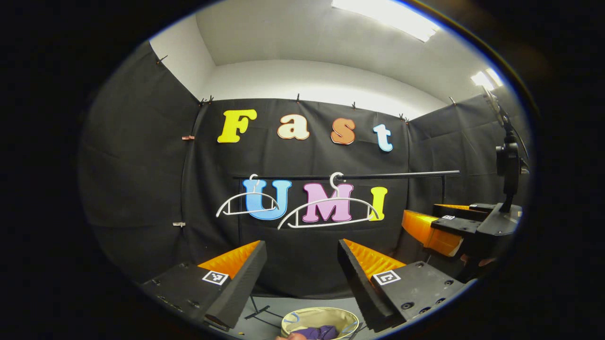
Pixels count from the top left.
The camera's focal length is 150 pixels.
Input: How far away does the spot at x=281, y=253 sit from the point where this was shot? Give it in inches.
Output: Roughly 38 inches
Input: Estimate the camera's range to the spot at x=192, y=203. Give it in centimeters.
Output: Roughly 91 centimeters
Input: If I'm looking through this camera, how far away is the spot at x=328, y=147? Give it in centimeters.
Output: Roughly 112 centimeters
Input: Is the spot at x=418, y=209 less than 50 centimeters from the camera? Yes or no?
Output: No
